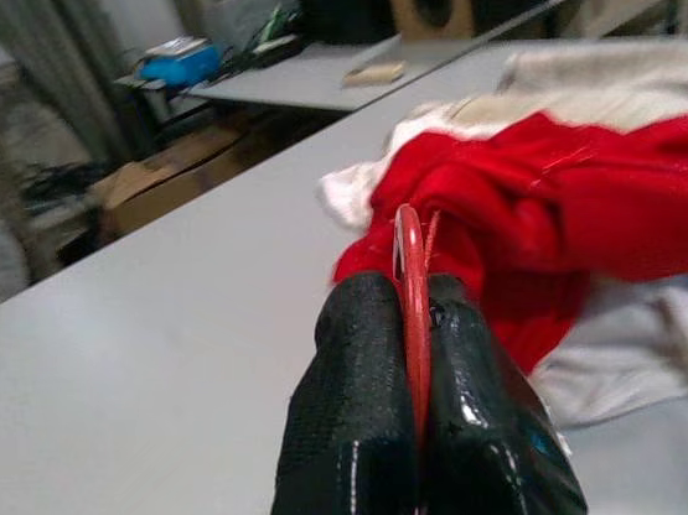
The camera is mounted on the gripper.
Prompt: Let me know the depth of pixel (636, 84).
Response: 52.6cm

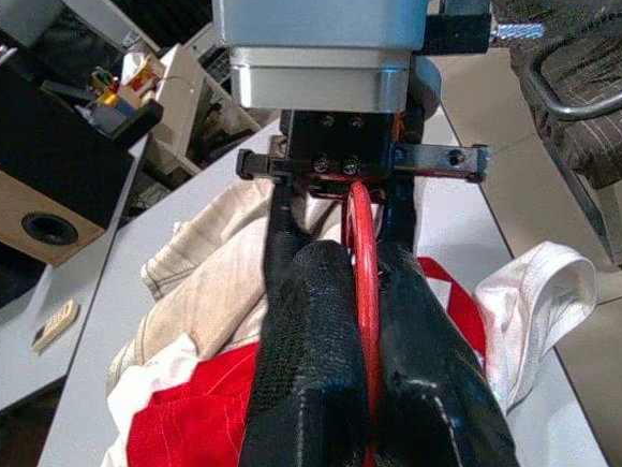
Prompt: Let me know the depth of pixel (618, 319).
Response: 86.6cm

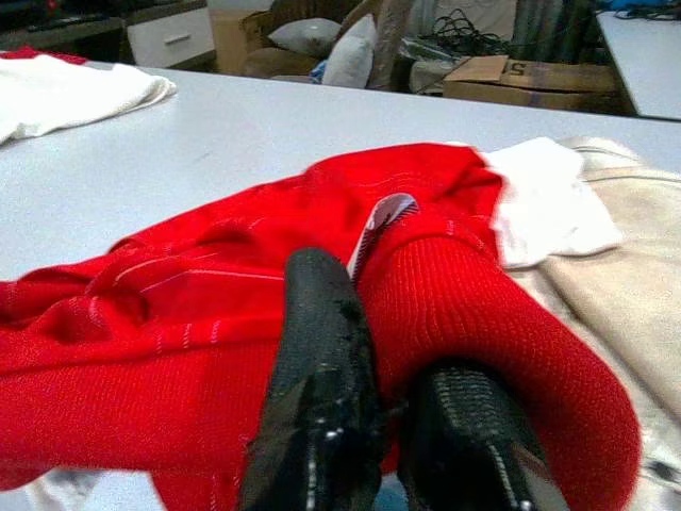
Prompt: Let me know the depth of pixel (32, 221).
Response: 36.3cm

